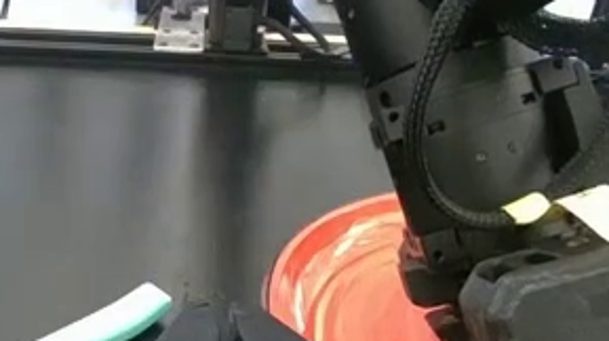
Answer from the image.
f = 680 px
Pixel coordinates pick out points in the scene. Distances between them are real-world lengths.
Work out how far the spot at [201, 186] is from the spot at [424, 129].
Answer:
Around 10.4 in.
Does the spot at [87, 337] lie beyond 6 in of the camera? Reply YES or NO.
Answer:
YES
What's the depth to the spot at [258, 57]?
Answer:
26.8 in.
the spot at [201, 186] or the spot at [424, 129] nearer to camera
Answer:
The spot at [424, 129] is nearer.
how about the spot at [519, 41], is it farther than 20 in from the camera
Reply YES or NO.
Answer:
NO
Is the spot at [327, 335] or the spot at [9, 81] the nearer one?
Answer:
The spot at [327, 335] is closest.
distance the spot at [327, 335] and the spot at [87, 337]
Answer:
Somewhere around 4.2 in.
